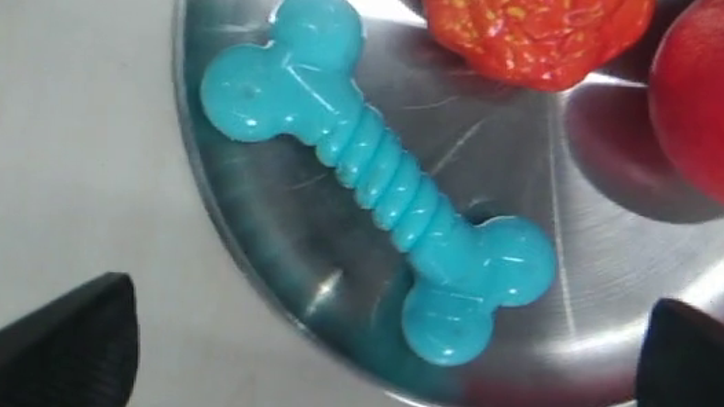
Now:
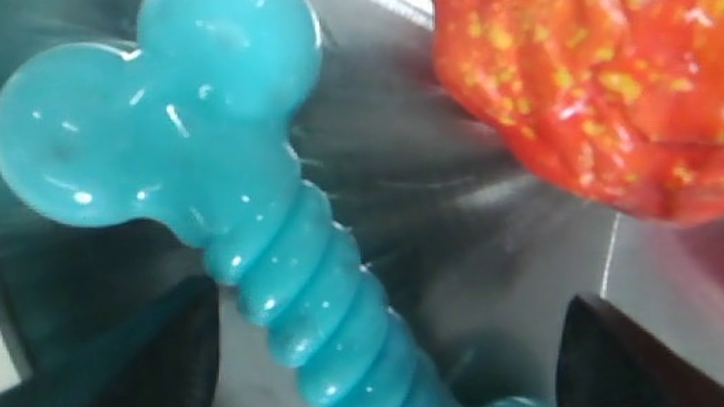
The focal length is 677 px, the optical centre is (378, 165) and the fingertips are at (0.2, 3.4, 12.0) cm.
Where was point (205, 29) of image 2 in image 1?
[306, 27]
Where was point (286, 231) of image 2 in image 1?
[359, 128]
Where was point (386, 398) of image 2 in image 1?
[423, 214]
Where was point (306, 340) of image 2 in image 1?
[376, 186]
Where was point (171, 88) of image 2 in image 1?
[291, 58]
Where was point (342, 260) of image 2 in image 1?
[390, 141]
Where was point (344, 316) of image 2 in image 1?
[395, 171]
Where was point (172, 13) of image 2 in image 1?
[288, 21]
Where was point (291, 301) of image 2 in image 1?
[365, 166]
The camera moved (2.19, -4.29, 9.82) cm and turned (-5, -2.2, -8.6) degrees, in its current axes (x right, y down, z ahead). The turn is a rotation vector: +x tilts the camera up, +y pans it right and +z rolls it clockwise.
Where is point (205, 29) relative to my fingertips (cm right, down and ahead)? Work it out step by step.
Match in image 1: (306, 27)
Lens distortion: small
Without the rotation = (306, 27) rotated by (5, 2.2, 8.6) degrees = (357, -43)
Parallax in x = 357 − 205 = 152 px
Pixels from centre = 357 − 378 = -21 px
Depth = (focal length × move right − pixels from centre × move ahead) ÷ parallax = (677 × 2.19 − (-21) × 9.82) ÷ 152 = (1482.63 − (-206.22)) ÷ 152 = 1688.85 ÷ 152 = 11.1 cm
Right of the camera = (x − centre x) × depth ÷ focal length = (205 − 378) × 11.1 ÷ 677 = -2.8 cm
Down from the camera = (y − centre y) × depth ÷ focal length = (29 − 165) × 11.1 ÷ 677 = -2.2 cm
From the fingertips = (right, down, depth) − fingertips = (-2.8, -2.2, 11.1) − (0.2, 3.4, 12.0) = (-3.0, -5.6, -0.9) cm
Between the fingers? no
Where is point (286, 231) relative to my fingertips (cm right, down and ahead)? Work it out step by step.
Match in image 1: (359, 128)
Lens distortion: small
Without the rotation = (359, 128) rotated by (5, 2.2, 8.6) degrees = (395, 68)
Parallax in y = 68 − 231 = -163 px
Pixels from centre = 68 − 165 = -97 px
Depth = (focal length × move down − pixels from centre × move ahead) ÷ parallax = (677 × (-4.29) − (-97) × 9.82) ÷ (-163) = (-2904.33 − (-952.54)) ÷ (-163) = -1951.79 ÷ (-163) = 12.0 cm
Right of the camera = (x − centre x) × depth ÷ focal length = (286 − 378) × 12.0 ÷ 677 = -1.6 cm
Down from the camera = (y − centre y) × depth ÷ focal length = (231 − 165) × 12.0 ÷ 677 = 1.2 cm
From the fingertips = (right, down, depth) − fingertips = (-1.6, 1.2, 12.0) − (0.2, 3.4, 12.0) = (-1.8, -2.2, 0.0) cm
Between the fingers? no
